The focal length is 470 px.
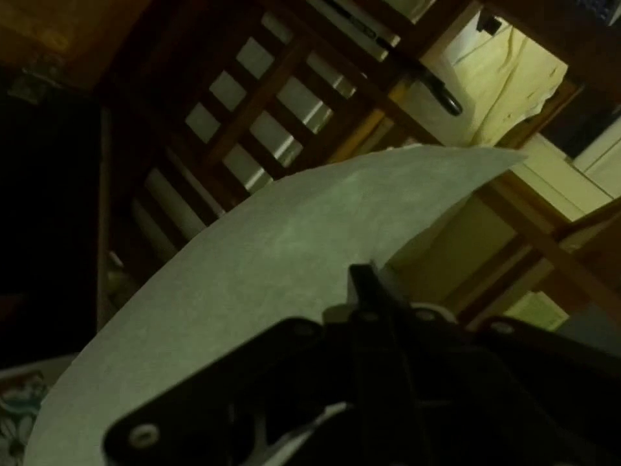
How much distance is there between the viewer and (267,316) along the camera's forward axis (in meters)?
0.17

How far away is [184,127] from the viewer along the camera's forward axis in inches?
41.25

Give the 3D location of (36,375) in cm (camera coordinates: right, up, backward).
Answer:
(-32.1, -16.7, -54.0)

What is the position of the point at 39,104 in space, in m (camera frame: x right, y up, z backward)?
(-0.330, 0.156, -0.562)

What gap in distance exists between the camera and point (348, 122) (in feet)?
3.25

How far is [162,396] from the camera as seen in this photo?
95mm

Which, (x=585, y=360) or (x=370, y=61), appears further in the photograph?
(x=370, y=61)

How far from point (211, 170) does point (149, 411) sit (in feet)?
3.17

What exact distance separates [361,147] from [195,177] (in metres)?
0.36

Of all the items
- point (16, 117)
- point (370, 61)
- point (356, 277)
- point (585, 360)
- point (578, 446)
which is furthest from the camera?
point (370, 61)

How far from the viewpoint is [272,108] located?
1.04m

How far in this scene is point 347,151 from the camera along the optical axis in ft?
3.35

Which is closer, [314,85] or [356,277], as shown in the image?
[356,277]

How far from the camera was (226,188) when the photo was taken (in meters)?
1.00

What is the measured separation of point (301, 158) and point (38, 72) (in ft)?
1.84

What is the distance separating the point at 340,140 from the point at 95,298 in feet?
1.95

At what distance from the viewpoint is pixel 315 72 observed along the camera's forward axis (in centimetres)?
101.9
